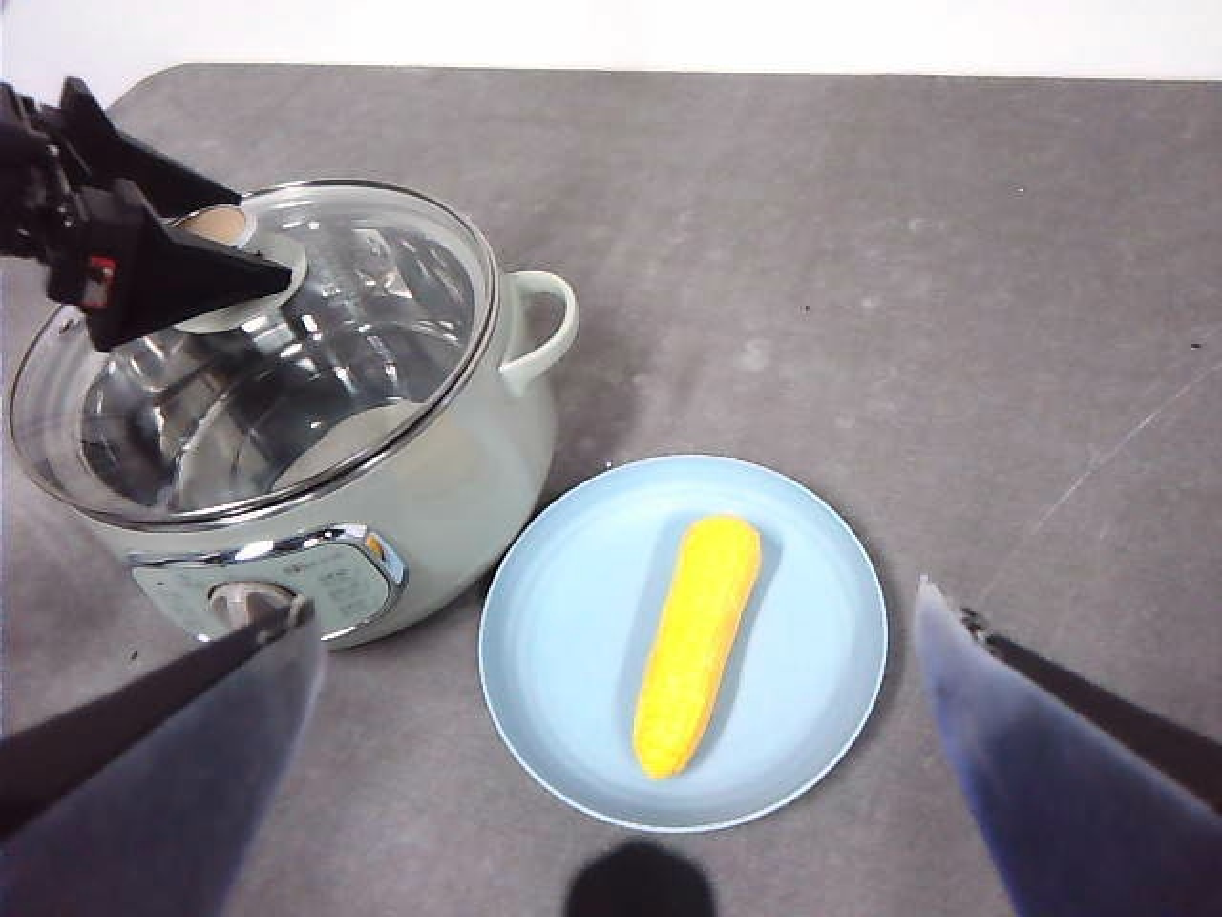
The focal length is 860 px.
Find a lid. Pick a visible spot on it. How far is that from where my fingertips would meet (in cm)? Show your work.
Where the fingertips would meet: at (625, 622), depth ≈ 13.4 cm
Lid: at (231, 411), depth ≈ 51.0 cm
Ahead = object depth - fingertip depth = 51.0 - 13.4 = 37.6 cm
Right of the fingertips ≈ -23.2 cm
Down from the fingertips ≈ -5.2 cm
Total distance = √(ahead² + right² + down²) = √(37.6² + (-23.2)² + (-5.2)²) = 44.5 cm
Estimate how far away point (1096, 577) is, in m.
0.425
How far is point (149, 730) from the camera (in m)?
0.088
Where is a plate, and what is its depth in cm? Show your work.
Pixel: (583, 581)
Opposite edges: (480, 644), (884, 644)
Size in the image = 884 - 480 = 404 px
True size ≈ 19.7 cm
Depth = focal length · true size / size in the image = 860 · 19.7 / 404 = 41.9 cm
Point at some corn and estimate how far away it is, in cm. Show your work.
Pixel: (718, 553)
Opposite edges: (648, 774), (733, 517)
Size in the image = √((733 - 648)² + (774 - 517)²) = 271 px
True size ≈ 13.1 cm
Depth = focal length · true size / size in the image = 860 · 13.1 / 271 = 41.6 cm
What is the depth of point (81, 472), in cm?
40.7
